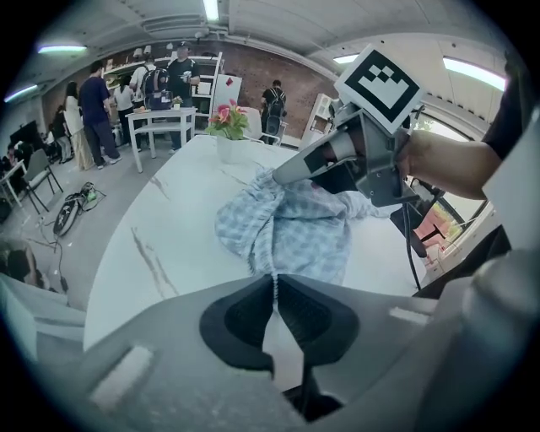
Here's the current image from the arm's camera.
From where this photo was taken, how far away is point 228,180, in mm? 266
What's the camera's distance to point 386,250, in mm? 238
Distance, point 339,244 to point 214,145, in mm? 483
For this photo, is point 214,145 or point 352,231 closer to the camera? point 352,231
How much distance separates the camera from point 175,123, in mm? 1294
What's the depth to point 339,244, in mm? 196
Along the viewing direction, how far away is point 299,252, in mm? 164
